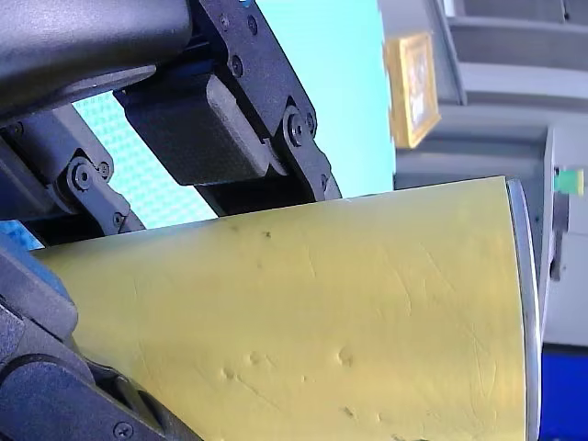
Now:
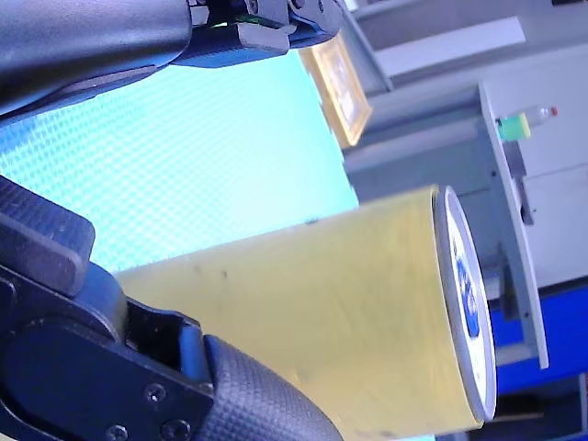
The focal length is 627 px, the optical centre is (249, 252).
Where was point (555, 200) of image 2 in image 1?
[586, 262]
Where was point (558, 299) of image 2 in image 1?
[559, 359]
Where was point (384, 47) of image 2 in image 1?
[467, 60]
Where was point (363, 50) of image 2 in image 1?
[448, 56]
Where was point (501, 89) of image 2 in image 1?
[567, 139]
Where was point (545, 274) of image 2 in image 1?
[555, 329]
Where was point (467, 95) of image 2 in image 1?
[534, 133]
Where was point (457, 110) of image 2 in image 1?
[521, 145]
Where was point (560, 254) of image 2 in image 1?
[575, 315]
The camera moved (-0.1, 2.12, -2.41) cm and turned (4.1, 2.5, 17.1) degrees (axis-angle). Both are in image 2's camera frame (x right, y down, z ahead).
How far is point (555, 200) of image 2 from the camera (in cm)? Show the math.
Match in image 1: (586, 262)
Lens distortion: too large to triangulate
Depth by eye ≈ 255.4 cm
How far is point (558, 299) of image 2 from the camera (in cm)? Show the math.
Match in image 1: (559, 359)
Lens distortion: too large to triangulate
Depth by eye ≈ 264.0 cm
